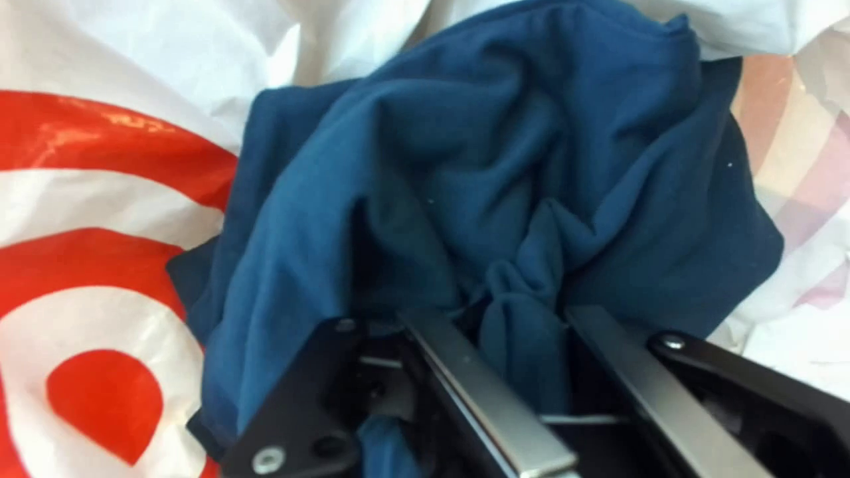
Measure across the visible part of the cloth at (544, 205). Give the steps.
Real span ~ 20.9 cm
Edge pixels: (178, 291), (746, 159)
Span in pixels = sqrt((746 - 178)**2 + (291 - 159)**2) = 583 px
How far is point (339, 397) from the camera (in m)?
0.098
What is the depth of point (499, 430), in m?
0.082
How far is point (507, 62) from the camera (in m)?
0.145
